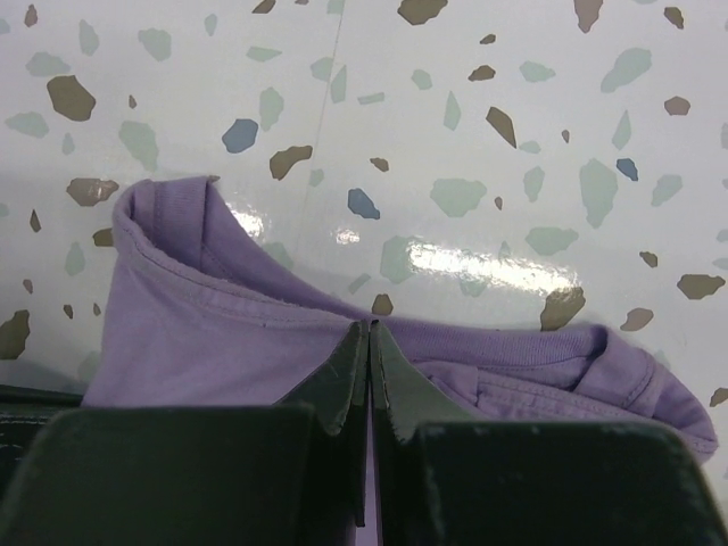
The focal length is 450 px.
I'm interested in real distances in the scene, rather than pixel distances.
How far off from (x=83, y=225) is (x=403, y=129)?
0.449ft

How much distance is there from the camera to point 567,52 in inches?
7.03

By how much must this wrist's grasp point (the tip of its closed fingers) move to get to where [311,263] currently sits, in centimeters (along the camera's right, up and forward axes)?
(-2.4, 2.5, 3.3)

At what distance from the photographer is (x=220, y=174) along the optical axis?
18.1 cm

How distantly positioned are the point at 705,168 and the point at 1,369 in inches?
11.92

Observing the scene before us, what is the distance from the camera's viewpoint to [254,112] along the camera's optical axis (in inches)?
7.09

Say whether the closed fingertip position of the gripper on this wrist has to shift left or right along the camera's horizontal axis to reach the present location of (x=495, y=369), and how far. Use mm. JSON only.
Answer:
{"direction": "right", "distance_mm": 50}

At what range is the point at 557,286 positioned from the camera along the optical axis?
0.183m

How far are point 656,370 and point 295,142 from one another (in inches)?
6.61

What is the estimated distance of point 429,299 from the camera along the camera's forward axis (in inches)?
7.22

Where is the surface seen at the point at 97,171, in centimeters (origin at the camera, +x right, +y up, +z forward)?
(-11.3, 4.5, 18.1)

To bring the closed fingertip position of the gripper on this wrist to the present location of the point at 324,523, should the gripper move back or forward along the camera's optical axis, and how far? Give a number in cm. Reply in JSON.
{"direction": "back", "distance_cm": 9.6}

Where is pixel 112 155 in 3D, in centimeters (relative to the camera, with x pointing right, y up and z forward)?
(-10.7, 5.1, 18.1)

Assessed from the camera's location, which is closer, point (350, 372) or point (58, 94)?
point (350, 372)

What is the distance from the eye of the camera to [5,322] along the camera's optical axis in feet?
0.604

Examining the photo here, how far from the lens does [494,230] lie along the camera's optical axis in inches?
7.16

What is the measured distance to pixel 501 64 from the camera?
0.587 feet

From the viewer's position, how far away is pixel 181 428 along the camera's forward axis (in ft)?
0.109

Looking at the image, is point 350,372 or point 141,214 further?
point 141,214

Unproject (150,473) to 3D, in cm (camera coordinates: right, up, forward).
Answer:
(-1.6, -1.4, 3.1)

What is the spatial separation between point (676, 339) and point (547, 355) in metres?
0.058

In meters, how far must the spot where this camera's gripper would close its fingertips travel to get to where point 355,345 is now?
0.031

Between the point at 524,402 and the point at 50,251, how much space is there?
203 millimetres

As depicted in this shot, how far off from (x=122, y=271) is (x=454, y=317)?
0.136 m
